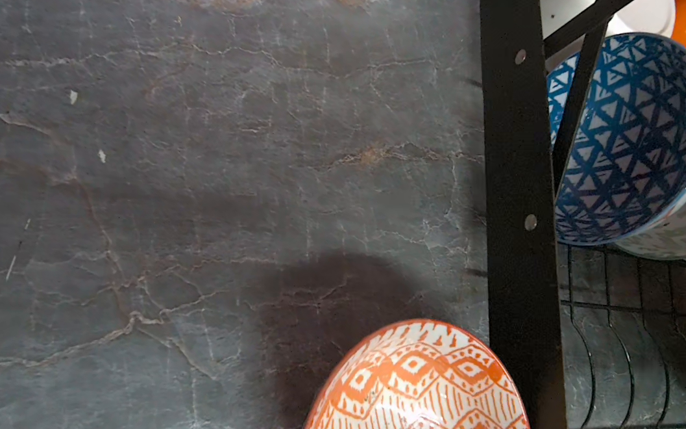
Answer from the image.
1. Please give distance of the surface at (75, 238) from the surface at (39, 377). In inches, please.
2.2 in
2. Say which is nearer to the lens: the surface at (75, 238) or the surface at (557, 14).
the surface at (75, 238)
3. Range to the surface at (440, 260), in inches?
10.7 in
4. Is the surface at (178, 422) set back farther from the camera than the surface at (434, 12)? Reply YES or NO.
NO
